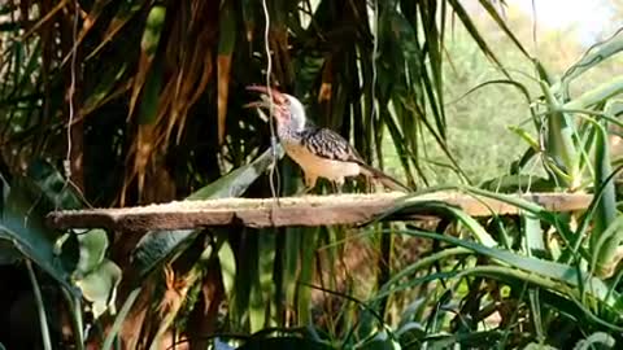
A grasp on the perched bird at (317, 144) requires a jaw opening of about 0.3 feet.
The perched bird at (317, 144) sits 12.8 feet from the camera.
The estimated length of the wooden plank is 3.1 feet.
